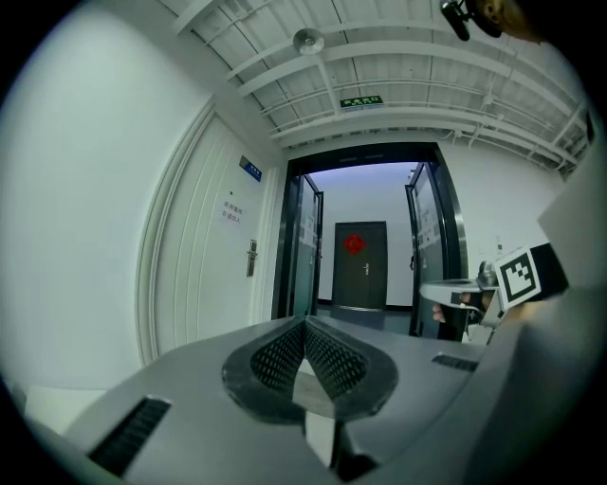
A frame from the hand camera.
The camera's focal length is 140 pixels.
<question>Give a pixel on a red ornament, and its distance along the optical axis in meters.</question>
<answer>x=354, y=243, 3.51 m</answer>
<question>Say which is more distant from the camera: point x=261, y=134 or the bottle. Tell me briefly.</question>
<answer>I can't tell, because I don't see any bottle.</answer>
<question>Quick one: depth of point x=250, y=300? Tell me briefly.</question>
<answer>The depth is 1.09 m.</answer>
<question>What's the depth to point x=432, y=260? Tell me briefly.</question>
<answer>Roughly 1.21 m.</answer>
